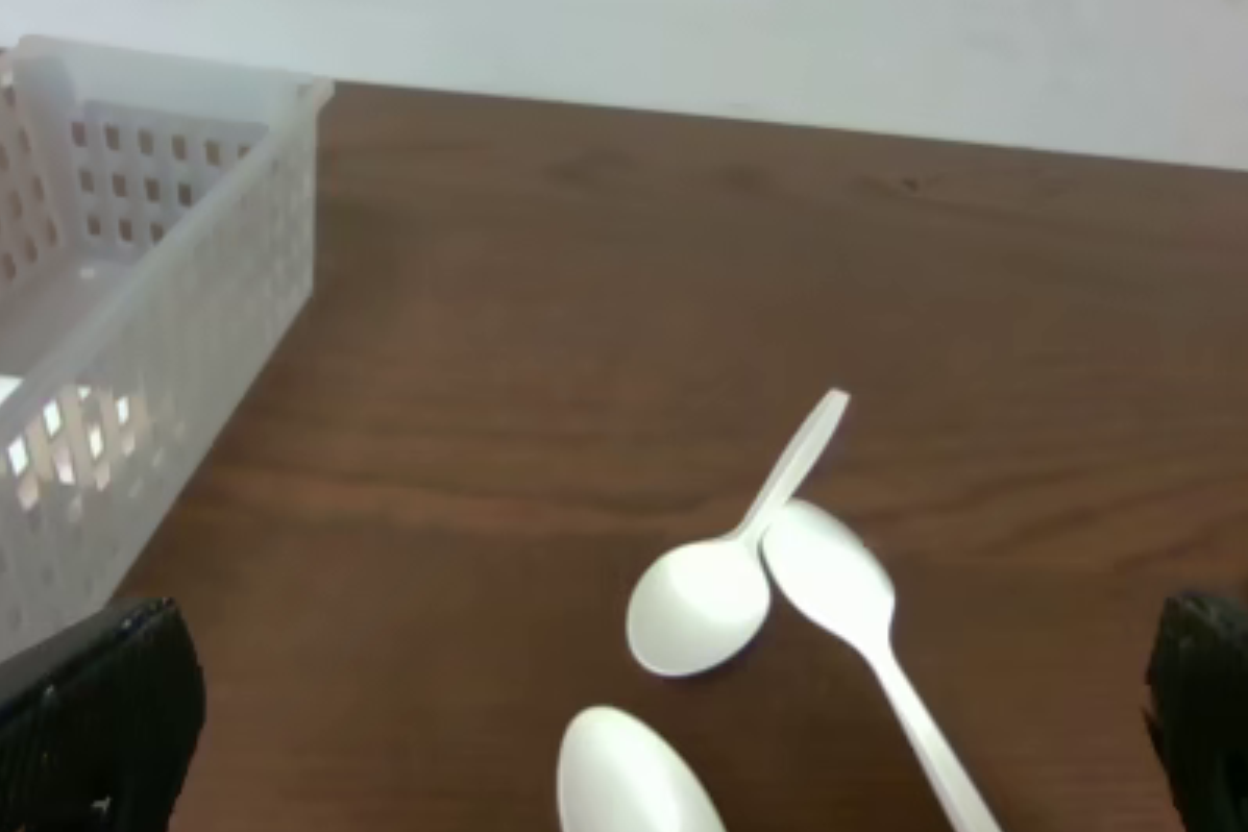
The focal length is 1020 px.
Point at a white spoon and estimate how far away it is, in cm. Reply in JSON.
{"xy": [639, 821], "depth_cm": 24.6}
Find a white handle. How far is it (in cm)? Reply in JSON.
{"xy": [936, 758], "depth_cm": 27.6}
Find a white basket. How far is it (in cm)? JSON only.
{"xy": [48, 233], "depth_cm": 40.5}
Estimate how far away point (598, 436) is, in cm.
36.9
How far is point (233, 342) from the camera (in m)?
0.340
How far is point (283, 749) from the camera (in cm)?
25.7
